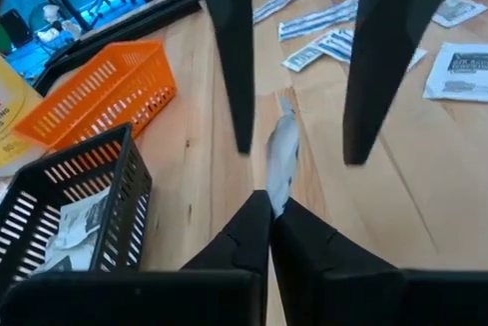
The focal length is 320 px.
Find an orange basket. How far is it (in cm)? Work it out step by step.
Pixel: (120, 89)
Edge pixels: (52, 149), (164, 53)
Size in the image = √((164 - 52)² + (149 - 53)²) = 148 px
Real size ≈ 14.1 cm
Depth = focal length · real size / size in the image = 320 · 14.1 / 148 = 30.5 cm
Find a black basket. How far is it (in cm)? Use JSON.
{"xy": [100, 164], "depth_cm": 26.3}
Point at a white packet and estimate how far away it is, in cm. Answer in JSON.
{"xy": [479, 71], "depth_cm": 21.2}
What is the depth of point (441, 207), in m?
0.165
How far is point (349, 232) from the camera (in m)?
0.176
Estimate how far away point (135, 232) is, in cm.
21.7
